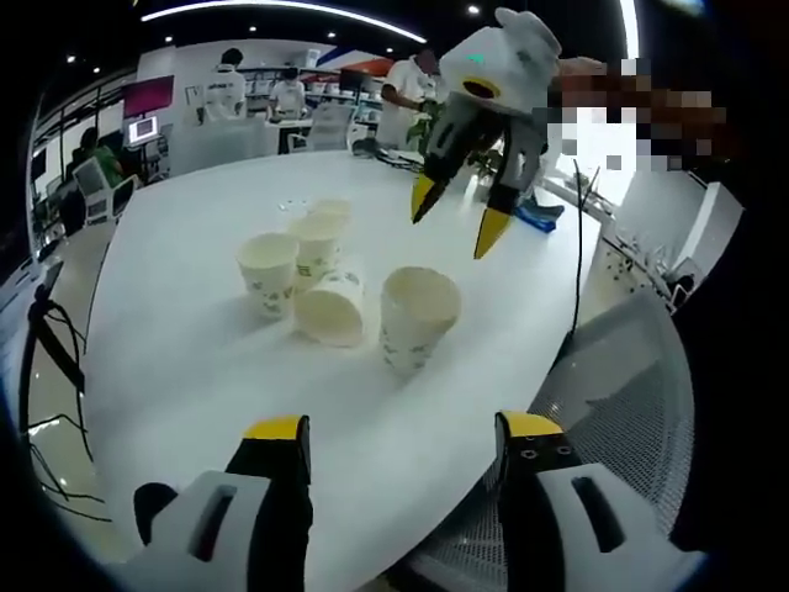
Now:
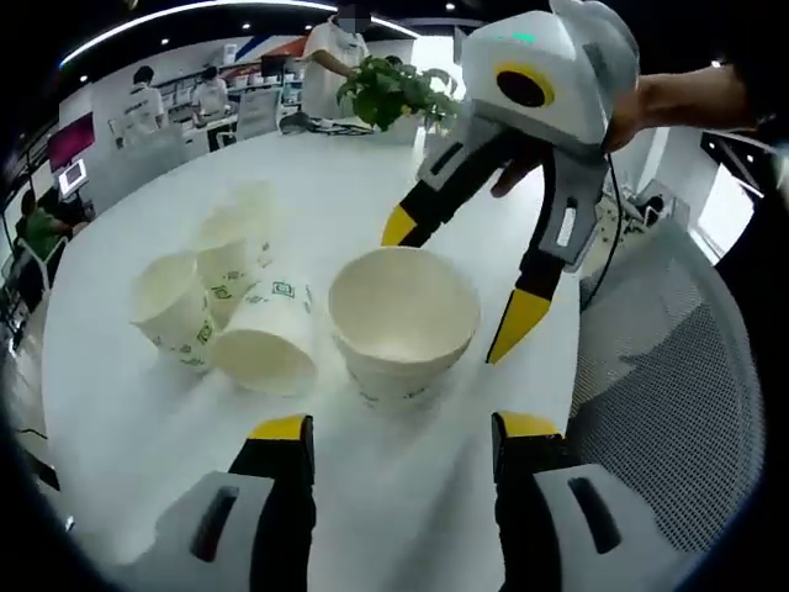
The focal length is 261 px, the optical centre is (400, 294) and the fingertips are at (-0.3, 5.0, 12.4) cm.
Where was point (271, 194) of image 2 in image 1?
[353, 213]
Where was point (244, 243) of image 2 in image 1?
[333, 242]
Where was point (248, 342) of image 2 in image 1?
[327, 301]
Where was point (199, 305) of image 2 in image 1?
[291, 273]
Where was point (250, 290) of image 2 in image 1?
[328, 274]
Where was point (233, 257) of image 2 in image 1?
[324, 249]
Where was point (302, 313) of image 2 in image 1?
[361, 298]
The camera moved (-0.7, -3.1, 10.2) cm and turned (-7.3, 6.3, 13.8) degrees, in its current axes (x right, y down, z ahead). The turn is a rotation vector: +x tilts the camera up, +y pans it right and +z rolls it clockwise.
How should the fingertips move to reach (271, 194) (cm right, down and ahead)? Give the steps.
Match in image 1: (353, 213)
Lens distortion: too large to triangulate
Estimated depth ≈ 23.0 cm
Right of the camera ≈ -13.3 cm
Down from the camera ≈ -10.3 cm
From the fingertips = (right, down, depth) − fingertips = (-13.3, -10.3, 23.0) − (-0.3, 5.0, 12.4) = (-13.0, -15.3, 10.6) cm
Would the fingertips close on that exact spot? no
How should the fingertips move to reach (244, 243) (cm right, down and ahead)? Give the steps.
Match in image 1: (333, 242)
Lens distortion: too large to triangulate
Estimated depth ≈ 17.0 cm
Right of the camera ≈ -11.9 cm
Down from the camera ≈ -3.9 cm
From the fingertips = (right, down, depth) − fingertips = (-11.9, -3.9, 17.0) − (-0.3, 5.0, 12.4) = (-11.6, -8.9, 4.6) cm
Would the fingertips close on that exact spot? no
